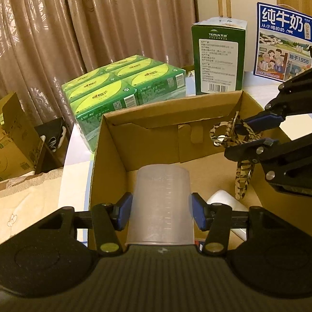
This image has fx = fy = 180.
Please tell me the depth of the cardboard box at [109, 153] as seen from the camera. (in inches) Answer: 9.3 inches
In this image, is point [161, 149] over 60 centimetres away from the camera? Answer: no
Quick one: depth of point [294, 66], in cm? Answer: 41.5 centimetres
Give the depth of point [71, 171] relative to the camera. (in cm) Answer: 34.8 centimetres
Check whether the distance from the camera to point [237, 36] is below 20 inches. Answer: yes
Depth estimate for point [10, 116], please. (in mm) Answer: 669 millimetres
